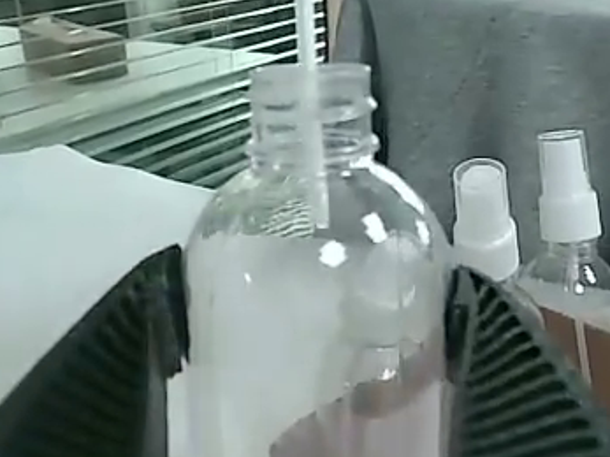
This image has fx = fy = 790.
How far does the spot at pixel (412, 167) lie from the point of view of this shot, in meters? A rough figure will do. Close to 0.57m.
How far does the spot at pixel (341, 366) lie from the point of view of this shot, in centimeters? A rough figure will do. It's about 13cm away.
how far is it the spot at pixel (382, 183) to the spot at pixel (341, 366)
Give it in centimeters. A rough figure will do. Around 3cm, point to point.
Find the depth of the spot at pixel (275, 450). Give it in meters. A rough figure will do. It's roughly 0.13m from the lens.
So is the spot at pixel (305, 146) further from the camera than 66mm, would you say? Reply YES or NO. YES.
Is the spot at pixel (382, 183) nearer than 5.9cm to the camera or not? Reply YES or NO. NO.
